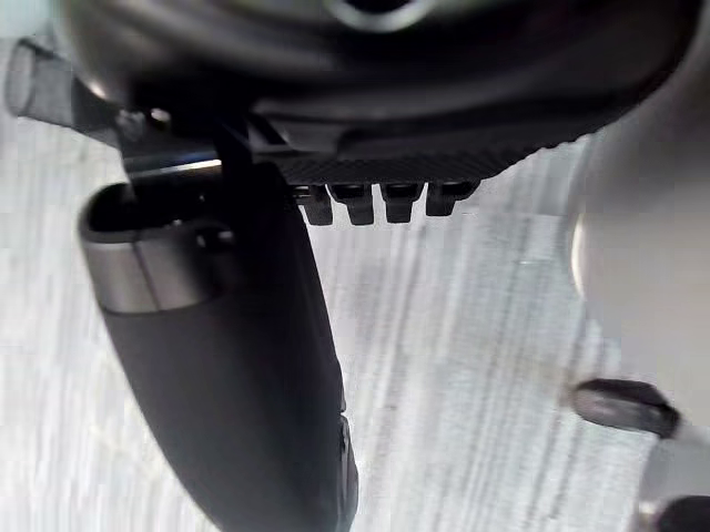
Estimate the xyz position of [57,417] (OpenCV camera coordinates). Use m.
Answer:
(-1.176, 0.563, 1.261)

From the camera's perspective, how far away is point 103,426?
3.586ft

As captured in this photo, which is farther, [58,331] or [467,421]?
[58,331]

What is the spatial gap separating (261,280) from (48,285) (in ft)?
5.723

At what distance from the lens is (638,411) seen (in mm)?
462

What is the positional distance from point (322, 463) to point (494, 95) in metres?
0.070

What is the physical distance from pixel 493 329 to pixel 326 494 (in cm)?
52.6

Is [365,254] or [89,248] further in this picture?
[365,254]

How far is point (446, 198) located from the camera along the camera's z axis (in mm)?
116

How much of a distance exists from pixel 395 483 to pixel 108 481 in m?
1.051

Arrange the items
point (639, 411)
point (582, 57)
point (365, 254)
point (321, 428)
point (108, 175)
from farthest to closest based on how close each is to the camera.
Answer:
point (108, 175), point (365, 254), point (639, 411), point (321, 428), point (582, 57)

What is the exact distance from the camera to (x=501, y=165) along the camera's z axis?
0.224 ft

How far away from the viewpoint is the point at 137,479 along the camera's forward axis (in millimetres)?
995

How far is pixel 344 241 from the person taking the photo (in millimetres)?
663

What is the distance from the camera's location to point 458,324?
0.565 meters

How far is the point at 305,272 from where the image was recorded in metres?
0.064

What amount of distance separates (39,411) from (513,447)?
1792mm

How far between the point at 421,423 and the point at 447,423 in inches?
1.88

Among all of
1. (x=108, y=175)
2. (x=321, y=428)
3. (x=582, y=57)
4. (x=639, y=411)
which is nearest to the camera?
(x=582, y=57)

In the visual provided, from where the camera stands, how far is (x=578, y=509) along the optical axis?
49.1cm

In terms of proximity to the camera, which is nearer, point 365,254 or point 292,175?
point 292,175

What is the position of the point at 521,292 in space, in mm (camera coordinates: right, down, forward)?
(253, 33, 525)

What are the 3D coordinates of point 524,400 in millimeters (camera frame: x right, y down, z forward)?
(256, 204, 524)
